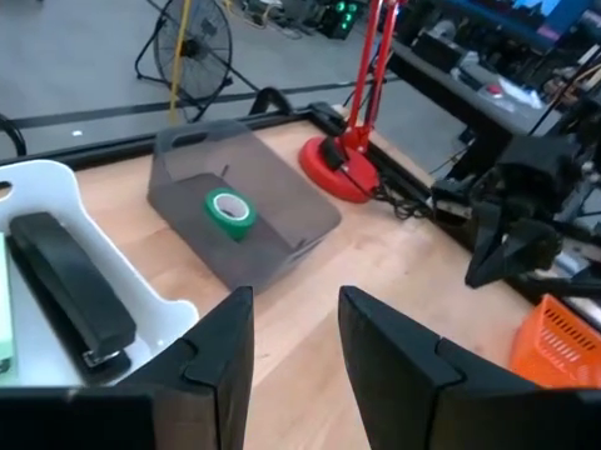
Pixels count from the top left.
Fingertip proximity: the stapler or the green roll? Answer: The stapler
